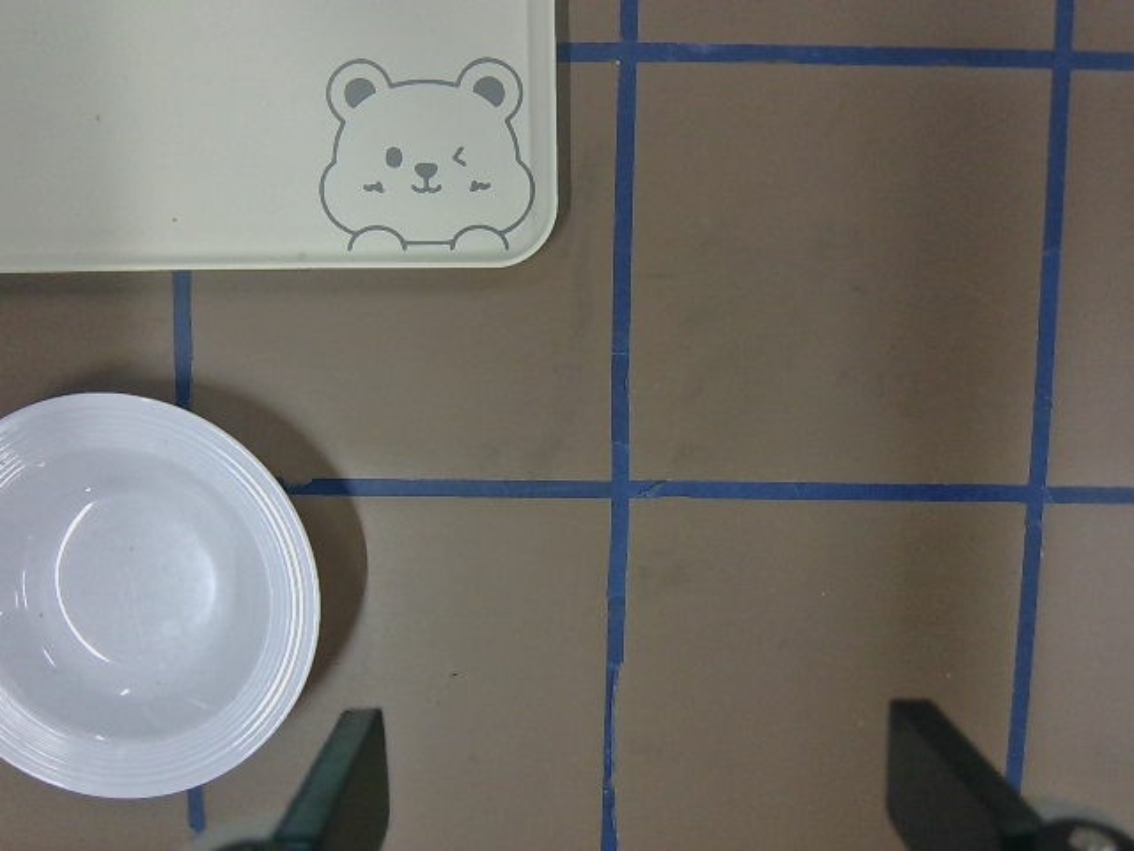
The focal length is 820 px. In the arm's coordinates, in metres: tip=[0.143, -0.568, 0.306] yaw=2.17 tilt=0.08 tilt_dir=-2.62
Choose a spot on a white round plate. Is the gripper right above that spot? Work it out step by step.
White round plate: pixel (160, 584)
Where the gripper would land: (591, 508)
Error right in the image ~ -0.246 m
Error up in the image ~ -0.037 m
Image right, in the arm's axes = (cos(yaw), sin(yaw)) = (cos(2.17), sin(2.17)) = (-0.564, 0.826)
Image up, in the arm's axes = (-sin(yaw), cos(yaw)) = (-0.826, -0.564)
Move = error right * image right + error up * image up = -0.246 * (-0.564, 0.826) + (-0.037) * (-0.826, -0.564) = (0.169, -0.182) m
New position = tip + move = (0.143, -0.568) + (0.169, -0.182) = (0.312, -0.750) m
Distance to move = sqrt(0.169**2 + (-0.182)**2) = 0.248 m
Lined up (within 0.02 m)? 0.248 >= 0.02, so no
